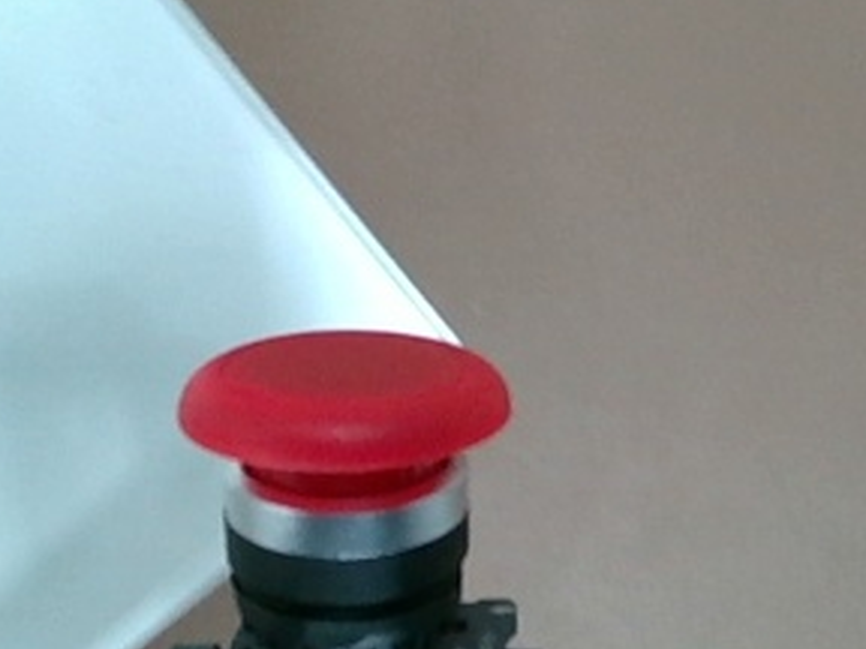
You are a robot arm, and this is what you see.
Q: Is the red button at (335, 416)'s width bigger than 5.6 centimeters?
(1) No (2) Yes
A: (1) No
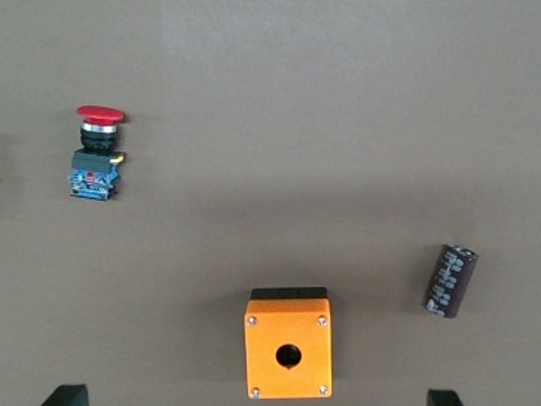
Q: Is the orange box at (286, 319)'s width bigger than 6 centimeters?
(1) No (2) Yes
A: (2) Yes
